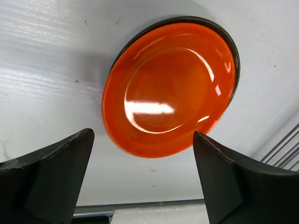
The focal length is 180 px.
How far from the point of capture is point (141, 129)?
0.713 ft

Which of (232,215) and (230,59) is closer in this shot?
(232,215)

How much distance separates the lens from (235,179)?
0.074 metres

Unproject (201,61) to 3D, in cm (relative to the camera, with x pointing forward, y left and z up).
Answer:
(19.2, -5.4, 5.3)

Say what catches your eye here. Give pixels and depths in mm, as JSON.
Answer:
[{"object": "orange plate", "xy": [170, 88], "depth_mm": 202}]

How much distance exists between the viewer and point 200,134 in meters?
0.133

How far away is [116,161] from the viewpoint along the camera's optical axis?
0.805 ft

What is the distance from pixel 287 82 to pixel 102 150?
0.867ft

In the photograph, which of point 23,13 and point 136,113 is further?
point 136,113

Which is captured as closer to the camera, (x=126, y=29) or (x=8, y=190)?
(x=8, y=190)

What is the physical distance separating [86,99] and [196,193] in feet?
0.920

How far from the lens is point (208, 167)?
0.109 meters

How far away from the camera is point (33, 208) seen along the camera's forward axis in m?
0.076

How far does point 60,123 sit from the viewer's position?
0.194 m

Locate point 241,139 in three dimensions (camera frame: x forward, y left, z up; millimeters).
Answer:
(291, -147, -44)

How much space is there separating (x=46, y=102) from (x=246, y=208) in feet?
0.593

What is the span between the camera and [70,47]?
0.157 metres
